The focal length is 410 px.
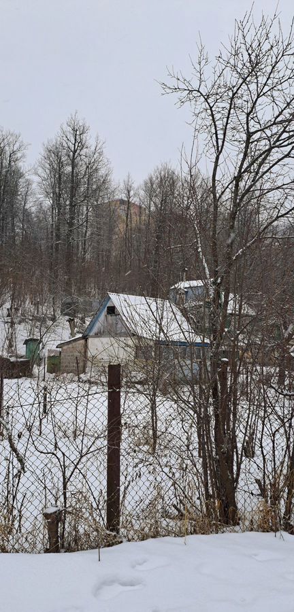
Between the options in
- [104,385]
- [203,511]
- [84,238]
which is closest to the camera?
[203,511]

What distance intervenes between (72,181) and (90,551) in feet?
98.1

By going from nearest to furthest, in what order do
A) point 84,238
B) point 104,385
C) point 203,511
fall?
point 203,511, point 104,385, point 84,238

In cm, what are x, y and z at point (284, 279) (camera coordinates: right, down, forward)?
(120, -23, 362)

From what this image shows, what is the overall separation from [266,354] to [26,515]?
2.91m

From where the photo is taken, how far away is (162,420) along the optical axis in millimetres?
6895

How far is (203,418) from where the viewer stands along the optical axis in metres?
3.48

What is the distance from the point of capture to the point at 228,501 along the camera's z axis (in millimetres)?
3486

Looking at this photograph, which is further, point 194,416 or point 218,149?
point 218,149

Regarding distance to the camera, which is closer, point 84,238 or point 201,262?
point 201,262

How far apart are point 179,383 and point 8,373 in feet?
26.7

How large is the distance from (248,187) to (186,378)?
78.3 inches

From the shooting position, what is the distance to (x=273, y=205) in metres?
4.18

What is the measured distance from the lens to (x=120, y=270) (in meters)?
29.4

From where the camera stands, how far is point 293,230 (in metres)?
4.64

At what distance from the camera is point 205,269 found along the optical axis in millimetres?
3725

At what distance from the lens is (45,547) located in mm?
3072

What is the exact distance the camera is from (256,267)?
11.7 ft

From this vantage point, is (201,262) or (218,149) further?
(218,149)

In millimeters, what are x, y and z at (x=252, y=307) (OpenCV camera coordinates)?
(925, 9, 3648)

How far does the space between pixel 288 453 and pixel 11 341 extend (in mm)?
17786

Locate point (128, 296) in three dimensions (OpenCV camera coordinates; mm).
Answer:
(-654, -333, 15023)

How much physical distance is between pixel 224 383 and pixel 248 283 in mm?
871
